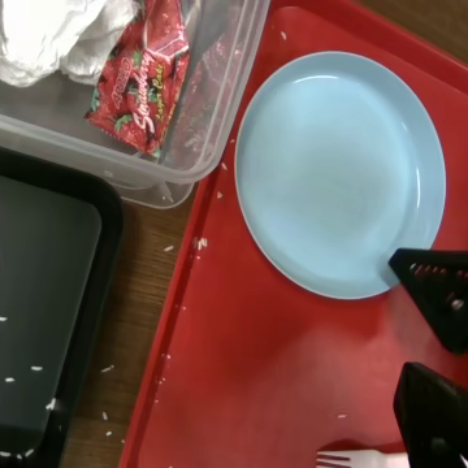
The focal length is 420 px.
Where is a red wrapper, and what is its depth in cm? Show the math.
Position in the image: (143, 73)
Edges: (107, 62), (181, 85)
Size in pixels = √((181 - 107)² + (85 - 62)²) = 77 px
Physical size ≈ 5.1 cm
Depth = focal length · physical size / size in pixels = 420 · 5.1 / 77 = 27.8 cm
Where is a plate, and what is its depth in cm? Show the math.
Position in the image: (339, 174)
Edges: (340, 52), (340, 298)
Size in pixels = 298 - 52 = 246 px
Physical size ≈ 18.7 cm
Depth = focal length · physical size / size in pixels = 420 · 18.7 / 246 = 31.9 cm
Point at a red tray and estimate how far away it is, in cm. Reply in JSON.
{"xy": [276, 362], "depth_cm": 31.0}
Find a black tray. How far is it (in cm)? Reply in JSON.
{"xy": [53, 219], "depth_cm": 26.8}
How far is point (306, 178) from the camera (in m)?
0.323
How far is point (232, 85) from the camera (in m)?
0.195
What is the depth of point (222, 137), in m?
0.193
